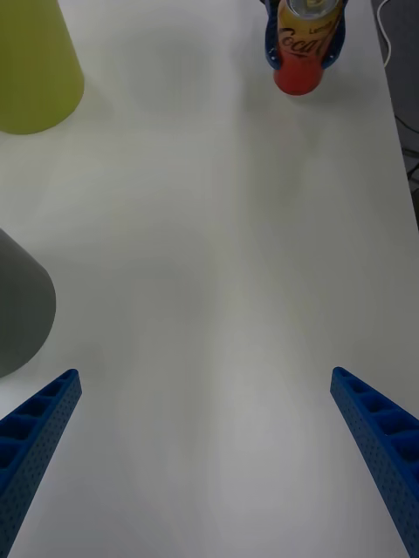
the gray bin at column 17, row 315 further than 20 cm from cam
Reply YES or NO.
YES

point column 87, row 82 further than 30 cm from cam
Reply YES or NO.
YES

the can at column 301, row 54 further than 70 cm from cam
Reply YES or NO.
NO

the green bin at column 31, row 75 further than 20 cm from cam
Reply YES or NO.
YES

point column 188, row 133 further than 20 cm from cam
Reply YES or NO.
YES

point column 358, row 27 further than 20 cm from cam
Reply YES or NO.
YES

